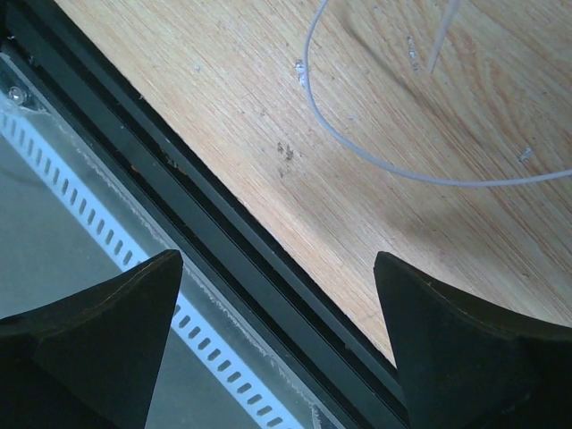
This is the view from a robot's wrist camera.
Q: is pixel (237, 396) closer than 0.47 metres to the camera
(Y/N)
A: Y
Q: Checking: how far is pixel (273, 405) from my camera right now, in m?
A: Around 0.251 metres
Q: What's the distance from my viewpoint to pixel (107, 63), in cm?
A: Around 21.7 centimetres
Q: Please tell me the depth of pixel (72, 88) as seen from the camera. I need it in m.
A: Around 0.237 metres
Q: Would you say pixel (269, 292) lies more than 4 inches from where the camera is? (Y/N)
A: Y
